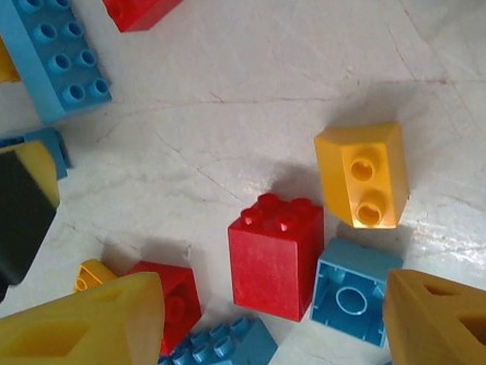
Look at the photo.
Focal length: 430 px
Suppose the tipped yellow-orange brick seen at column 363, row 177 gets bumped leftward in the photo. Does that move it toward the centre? Yes
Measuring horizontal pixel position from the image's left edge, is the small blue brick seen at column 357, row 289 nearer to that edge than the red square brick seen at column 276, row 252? No
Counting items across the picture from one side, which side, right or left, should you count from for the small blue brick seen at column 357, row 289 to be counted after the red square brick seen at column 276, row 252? Left
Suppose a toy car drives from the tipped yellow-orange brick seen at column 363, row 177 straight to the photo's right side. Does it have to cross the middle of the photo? No
